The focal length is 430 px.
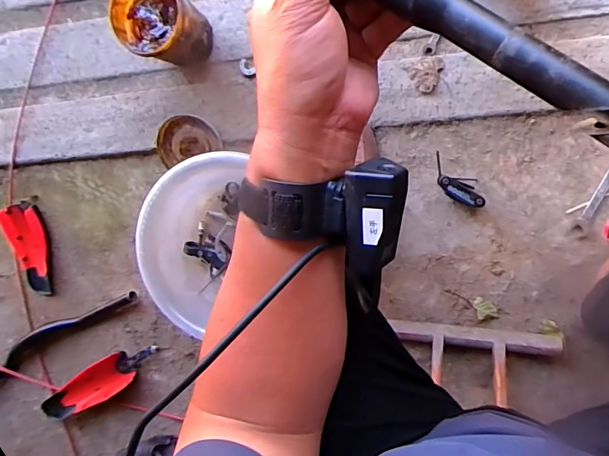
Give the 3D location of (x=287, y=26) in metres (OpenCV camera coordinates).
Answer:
(-0.009, -0.112, 0.242)

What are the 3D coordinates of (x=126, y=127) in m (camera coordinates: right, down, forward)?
(-0.382, -0.219, 0.978)

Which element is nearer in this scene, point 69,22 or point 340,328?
point 340,328

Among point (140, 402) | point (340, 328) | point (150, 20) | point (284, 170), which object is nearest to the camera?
point (284, 170)

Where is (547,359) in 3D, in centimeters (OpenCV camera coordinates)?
(46.9, 25.3, 79.7)

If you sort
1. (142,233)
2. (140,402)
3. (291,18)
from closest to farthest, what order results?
1. (291,18)
2. (142,233)
3. (140,402)

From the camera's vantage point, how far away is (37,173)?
1121 millimetres

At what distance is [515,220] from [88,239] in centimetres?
99.0

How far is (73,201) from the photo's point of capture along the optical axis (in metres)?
1.09

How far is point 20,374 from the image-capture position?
1.16 metres

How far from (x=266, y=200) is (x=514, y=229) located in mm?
654

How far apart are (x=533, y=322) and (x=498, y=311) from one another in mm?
69

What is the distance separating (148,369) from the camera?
1061 mm

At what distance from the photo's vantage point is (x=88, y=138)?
3.339 ft

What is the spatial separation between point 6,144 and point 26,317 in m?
0.44

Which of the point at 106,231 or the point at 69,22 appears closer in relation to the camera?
the point at 69,22

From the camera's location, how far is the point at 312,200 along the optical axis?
274 millimetres

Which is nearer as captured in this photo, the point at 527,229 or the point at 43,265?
the point at 527,229

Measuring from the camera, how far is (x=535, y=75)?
204mm

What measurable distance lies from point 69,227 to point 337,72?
3.472 feet

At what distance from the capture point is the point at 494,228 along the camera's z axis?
0.79 m

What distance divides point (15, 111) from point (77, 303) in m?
0.49

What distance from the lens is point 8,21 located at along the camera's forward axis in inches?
38.99
